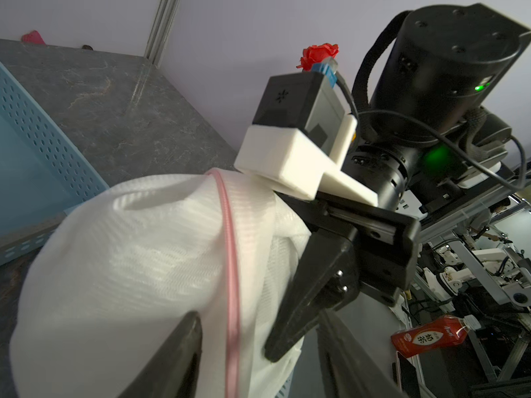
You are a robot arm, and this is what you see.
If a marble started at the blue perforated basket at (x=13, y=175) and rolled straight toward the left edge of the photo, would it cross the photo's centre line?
no
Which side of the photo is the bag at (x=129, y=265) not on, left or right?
right
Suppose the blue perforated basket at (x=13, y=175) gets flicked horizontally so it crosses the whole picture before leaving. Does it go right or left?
right
